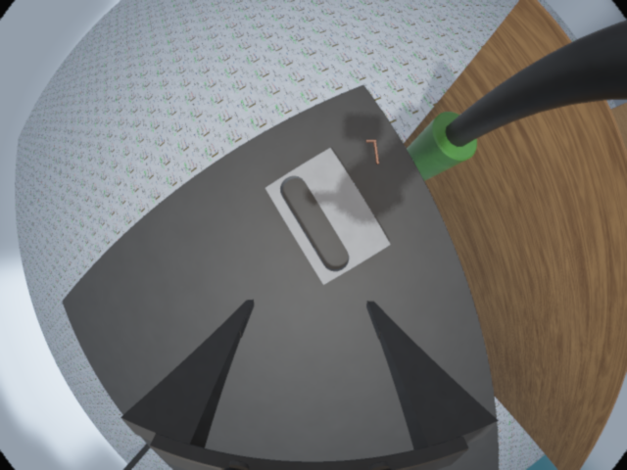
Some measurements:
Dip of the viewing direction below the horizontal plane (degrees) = 85
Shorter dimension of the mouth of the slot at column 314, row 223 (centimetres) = 4
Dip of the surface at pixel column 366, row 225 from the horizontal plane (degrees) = 0
